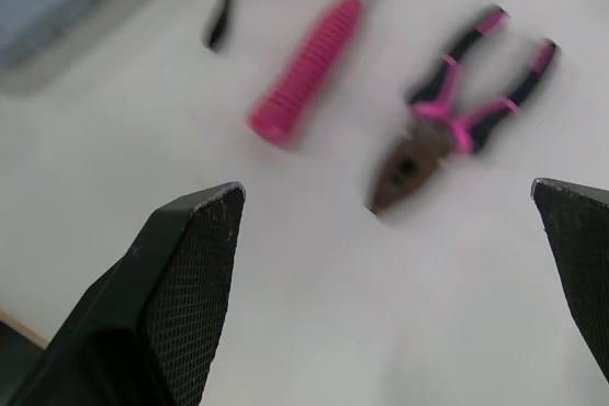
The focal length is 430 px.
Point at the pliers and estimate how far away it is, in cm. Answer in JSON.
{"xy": [440, 132], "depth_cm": 21.3}
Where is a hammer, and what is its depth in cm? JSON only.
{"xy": [274, 116], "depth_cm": 21.0}
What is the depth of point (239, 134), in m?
0.215
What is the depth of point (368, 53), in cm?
24.6
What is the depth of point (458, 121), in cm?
22.0
